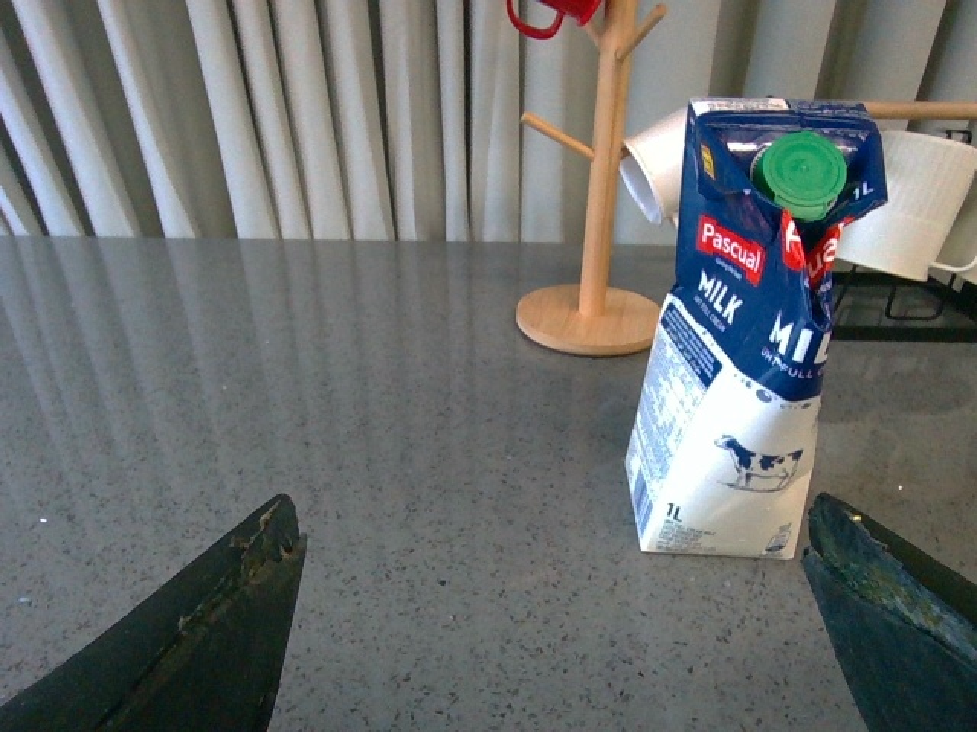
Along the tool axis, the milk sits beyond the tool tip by 12.7 cm.
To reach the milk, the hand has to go right.
